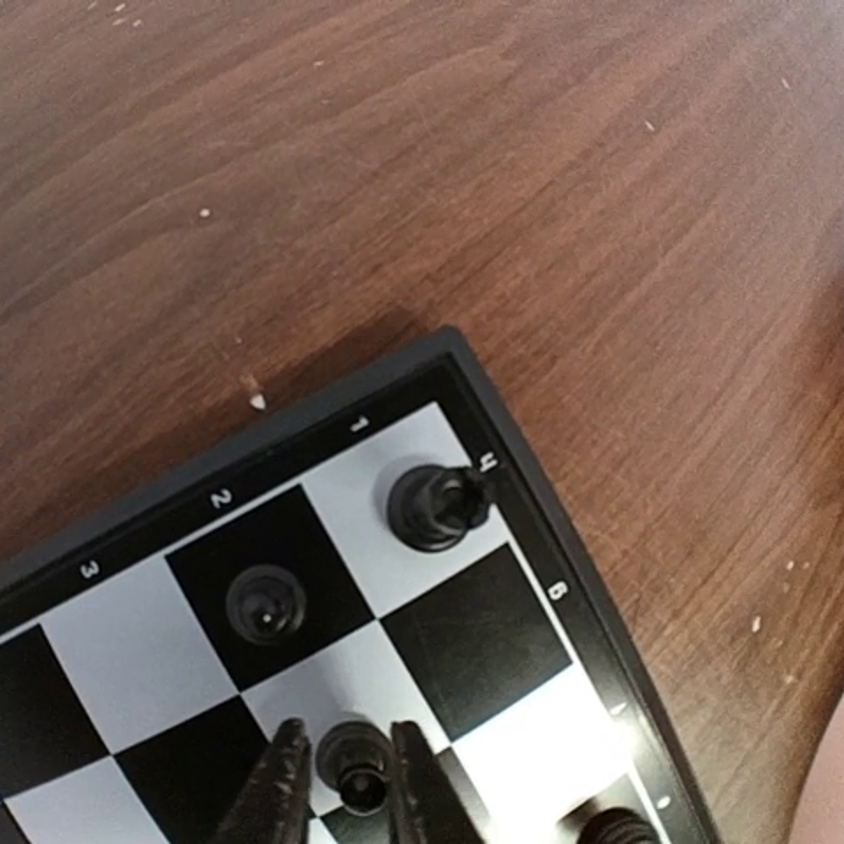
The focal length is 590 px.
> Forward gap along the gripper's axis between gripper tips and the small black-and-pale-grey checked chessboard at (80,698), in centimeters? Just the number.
1.1
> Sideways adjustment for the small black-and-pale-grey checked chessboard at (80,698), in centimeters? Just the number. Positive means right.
-5.6
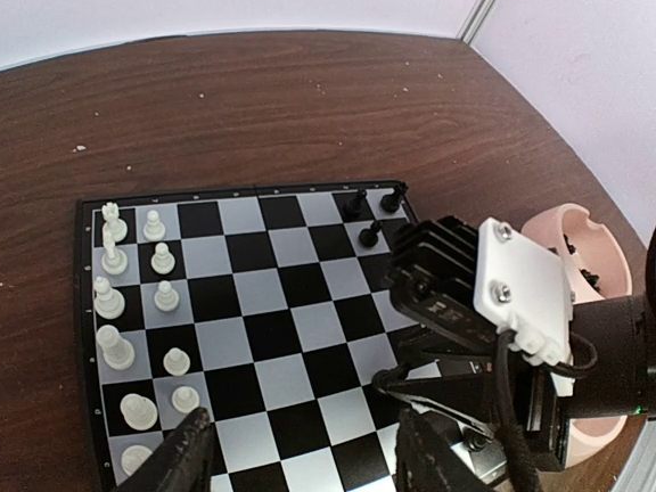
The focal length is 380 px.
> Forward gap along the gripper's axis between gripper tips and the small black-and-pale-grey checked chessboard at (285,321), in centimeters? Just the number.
13.7
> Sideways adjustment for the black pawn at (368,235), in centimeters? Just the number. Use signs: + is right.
4.9
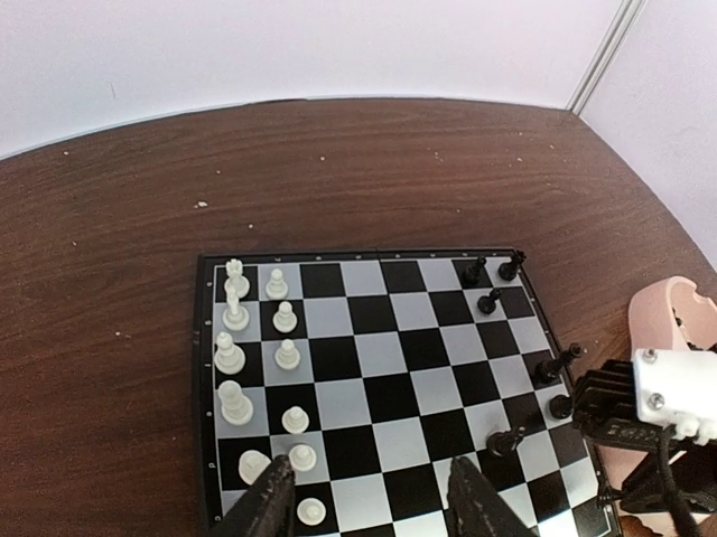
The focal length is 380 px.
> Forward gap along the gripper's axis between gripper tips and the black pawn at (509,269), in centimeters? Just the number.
22.9
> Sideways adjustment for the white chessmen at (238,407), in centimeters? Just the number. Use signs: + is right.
-7.4
